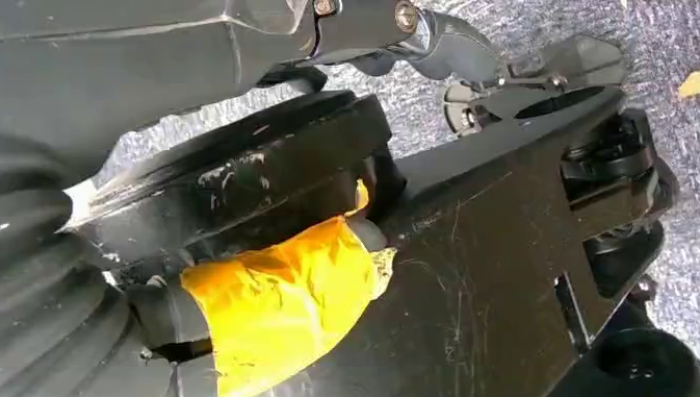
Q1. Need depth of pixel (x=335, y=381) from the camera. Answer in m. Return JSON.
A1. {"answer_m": 0.122}

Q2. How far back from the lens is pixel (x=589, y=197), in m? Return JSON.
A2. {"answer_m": 0.175}

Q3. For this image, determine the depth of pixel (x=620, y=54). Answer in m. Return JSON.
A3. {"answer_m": 0.483}

